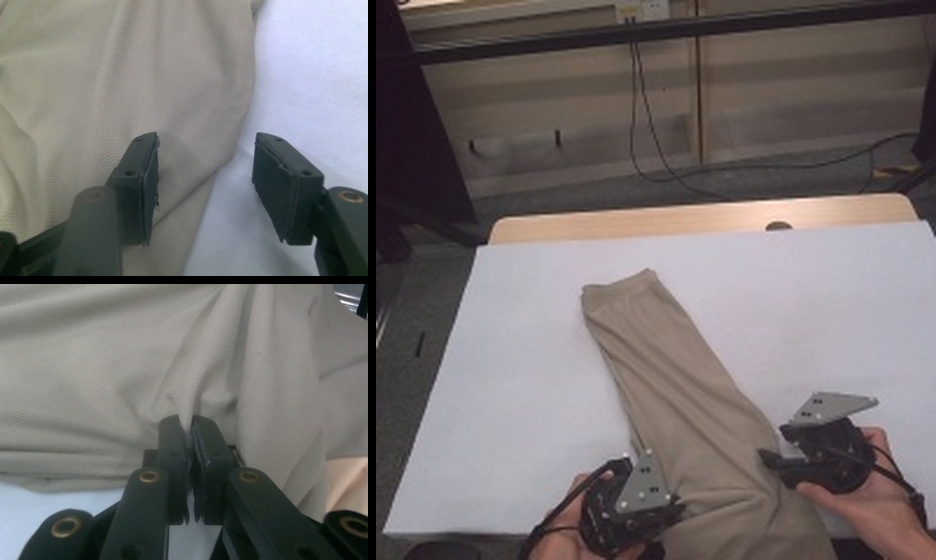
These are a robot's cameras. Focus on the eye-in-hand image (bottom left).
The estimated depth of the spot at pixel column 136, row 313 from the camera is 5.6 inches.
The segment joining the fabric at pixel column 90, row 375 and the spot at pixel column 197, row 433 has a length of 2.3 inches.
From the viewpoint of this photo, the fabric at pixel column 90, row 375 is 4.4 inches away.
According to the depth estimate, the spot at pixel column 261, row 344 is 4.6 inches from the camera.
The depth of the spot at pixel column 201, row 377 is 4.6 inches.
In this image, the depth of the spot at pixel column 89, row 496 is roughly 3.8 inches.
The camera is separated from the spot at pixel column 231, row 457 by 3.1 inches.
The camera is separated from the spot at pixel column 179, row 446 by 3.3 inches.
